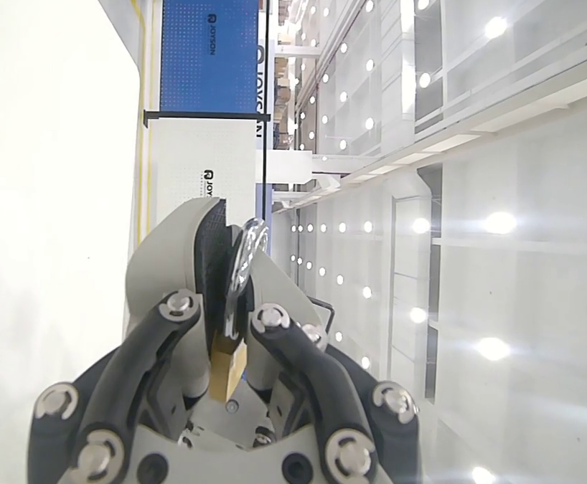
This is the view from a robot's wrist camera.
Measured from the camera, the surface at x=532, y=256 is 5.67 m away.
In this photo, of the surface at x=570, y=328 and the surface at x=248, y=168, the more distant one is the surface at x=570, y=328.
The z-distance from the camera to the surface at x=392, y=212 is 7.98 m.
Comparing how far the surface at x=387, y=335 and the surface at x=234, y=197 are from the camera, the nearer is the surface at x=234, y=197.
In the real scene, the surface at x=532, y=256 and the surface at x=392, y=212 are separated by 2.84 m, point to point.
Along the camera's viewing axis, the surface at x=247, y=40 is 3.06 m out.
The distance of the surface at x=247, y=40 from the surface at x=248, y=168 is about 1.17 m.
